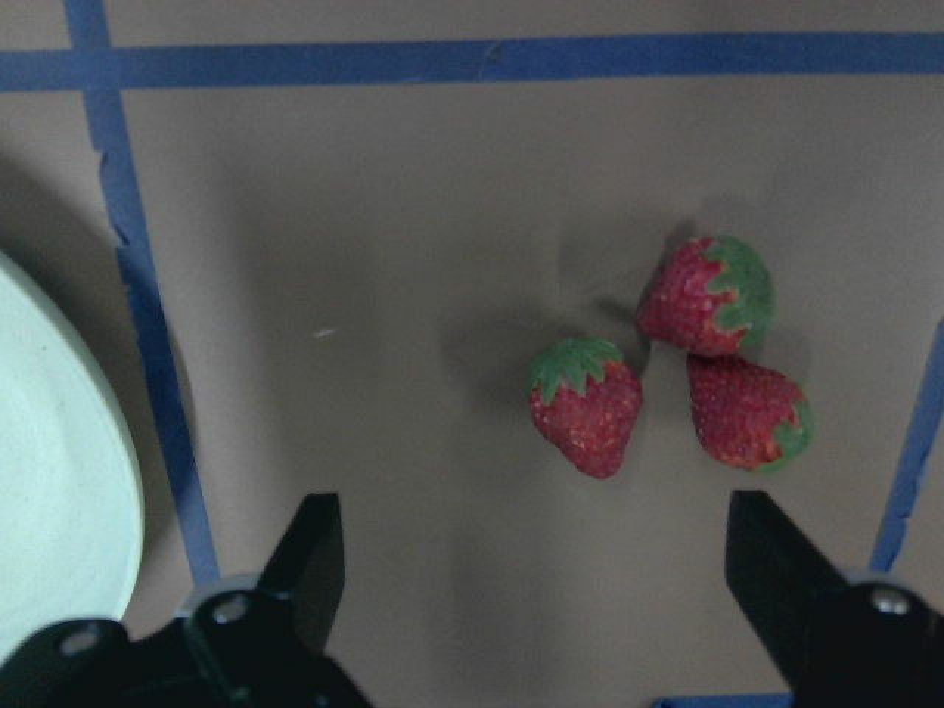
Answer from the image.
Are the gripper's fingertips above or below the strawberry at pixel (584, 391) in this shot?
below
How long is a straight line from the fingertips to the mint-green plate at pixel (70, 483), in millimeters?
146 millimeters
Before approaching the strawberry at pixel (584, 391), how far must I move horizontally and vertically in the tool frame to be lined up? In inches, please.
0.6 inches to the right; 0.9 inches up
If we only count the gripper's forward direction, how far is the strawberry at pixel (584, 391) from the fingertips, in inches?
1.1 inches
